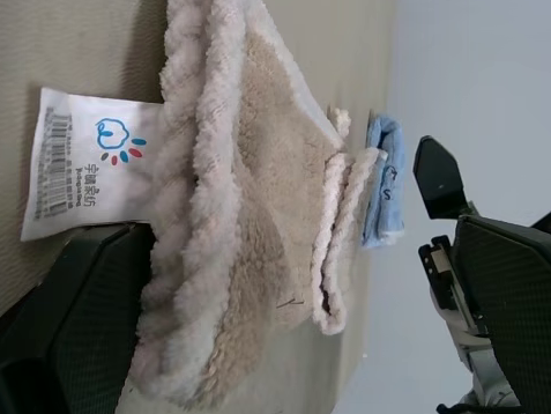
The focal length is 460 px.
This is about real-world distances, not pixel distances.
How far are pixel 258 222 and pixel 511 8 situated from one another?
0.912 metres

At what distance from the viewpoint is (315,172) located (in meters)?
0.208

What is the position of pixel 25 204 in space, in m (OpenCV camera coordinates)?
(-0.044, 0.000, 0.078)

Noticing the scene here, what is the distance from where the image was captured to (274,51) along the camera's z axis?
0.137m

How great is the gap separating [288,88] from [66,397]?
0.118 meters

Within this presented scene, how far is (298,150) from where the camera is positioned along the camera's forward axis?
18.0cm

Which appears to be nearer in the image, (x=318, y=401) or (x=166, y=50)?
(x=166, y=50)

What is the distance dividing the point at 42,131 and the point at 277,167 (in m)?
0.090

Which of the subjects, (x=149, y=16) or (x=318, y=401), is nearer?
(x=149, y=16)

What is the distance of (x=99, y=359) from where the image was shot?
7.0 cm

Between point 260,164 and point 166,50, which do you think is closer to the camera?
point 166,50

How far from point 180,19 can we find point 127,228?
0.152 feet

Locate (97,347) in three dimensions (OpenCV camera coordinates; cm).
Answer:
(-2.7, 2.2, 6.9)

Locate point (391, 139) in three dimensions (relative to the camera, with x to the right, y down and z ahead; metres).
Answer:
(0.135, -0.080, 0.535)

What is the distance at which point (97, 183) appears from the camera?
0.298 feet

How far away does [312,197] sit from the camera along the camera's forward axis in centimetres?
21.1

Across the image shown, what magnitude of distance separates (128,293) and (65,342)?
19mm

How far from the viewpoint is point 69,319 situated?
0.062 metres

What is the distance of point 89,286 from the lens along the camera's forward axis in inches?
2.65

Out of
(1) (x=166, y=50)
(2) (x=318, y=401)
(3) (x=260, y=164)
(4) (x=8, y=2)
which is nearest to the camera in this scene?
(4) (x=8, y=2)

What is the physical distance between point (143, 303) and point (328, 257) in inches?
6.75

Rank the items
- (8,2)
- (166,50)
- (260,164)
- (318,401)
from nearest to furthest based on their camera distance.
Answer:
1. (8,2)
2. (166,50)
3. (260,164)
4. (318,401)

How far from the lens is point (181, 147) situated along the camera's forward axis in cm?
8.9
